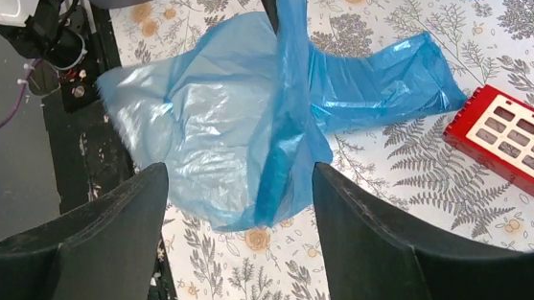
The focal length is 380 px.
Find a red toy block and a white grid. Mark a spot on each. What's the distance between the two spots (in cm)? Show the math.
Red toy block: at (501, 132), depth ≈ 35.5 cm
White grid: at (521, 113), depth ≈ 35.5 cm
Difference in the image plane ≈ 2.6 cm
Depth difference = 35.5 − 35.5 = 0.0 cm
Straight-line distance = √(difference in the image plane² + depth difference²) = √(2.6² + 0.0²) = 2.6 cm
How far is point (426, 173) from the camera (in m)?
0.395
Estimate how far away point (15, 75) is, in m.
0.657
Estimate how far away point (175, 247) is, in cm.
45.9
